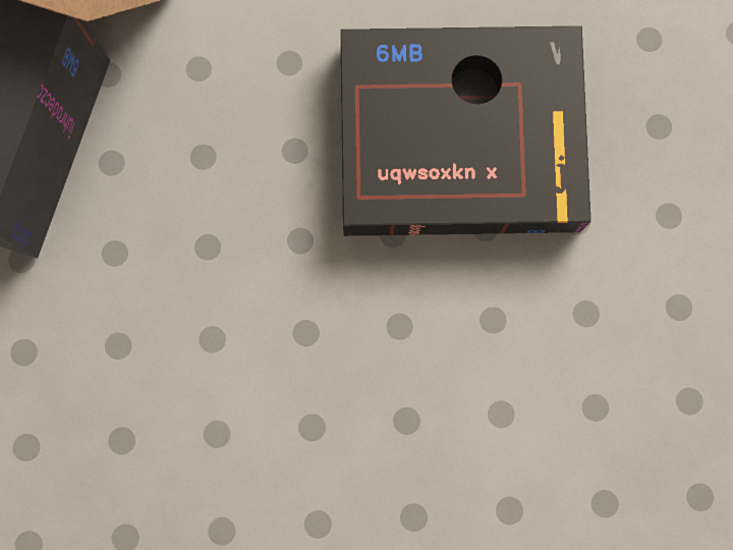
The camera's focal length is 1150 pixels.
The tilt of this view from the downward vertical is 9°.
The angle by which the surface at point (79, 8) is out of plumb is 62°.
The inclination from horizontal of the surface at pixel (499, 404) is 0°.
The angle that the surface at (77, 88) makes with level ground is 90°.
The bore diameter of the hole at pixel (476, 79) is 2.0 cm.
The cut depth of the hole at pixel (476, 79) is 1.6 cm.
